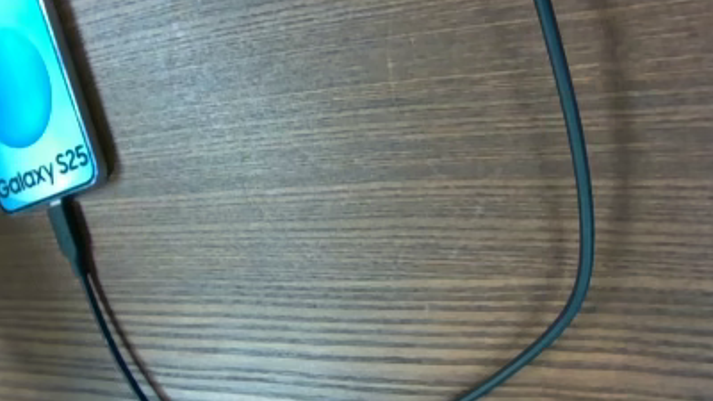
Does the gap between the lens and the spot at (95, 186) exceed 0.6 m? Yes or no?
no
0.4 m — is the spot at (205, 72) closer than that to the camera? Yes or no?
yes
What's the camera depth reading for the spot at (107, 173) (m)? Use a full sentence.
In camera coordinates, the spot at (107, 173) has a depth of 0.241 m.
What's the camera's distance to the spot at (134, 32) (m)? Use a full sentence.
Along the camera's viewing axis, the spot at (134, 32) is 0.226 m out.
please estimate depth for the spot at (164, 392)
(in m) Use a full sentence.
The spot at (164, 392) appears at a camera distance of 0.252 m.
